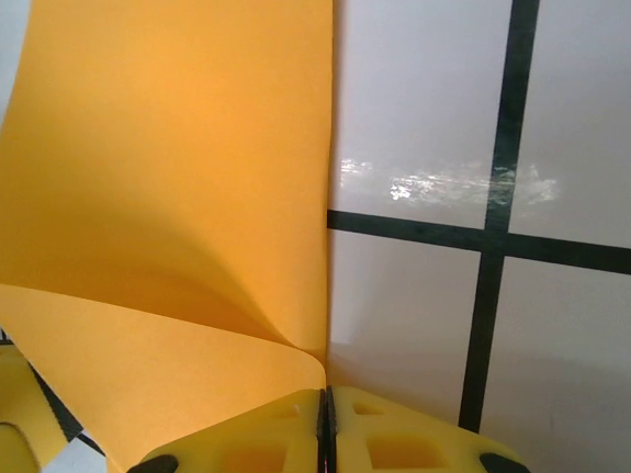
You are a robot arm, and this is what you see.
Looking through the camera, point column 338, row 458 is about 6.2 centimetres away.
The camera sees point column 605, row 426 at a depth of 6.9 centimetres.
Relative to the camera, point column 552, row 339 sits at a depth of 7.1 centimetres.
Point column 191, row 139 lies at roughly 10.6 centimetres from the camera.
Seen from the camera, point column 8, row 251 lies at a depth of 15.4 centimetres.
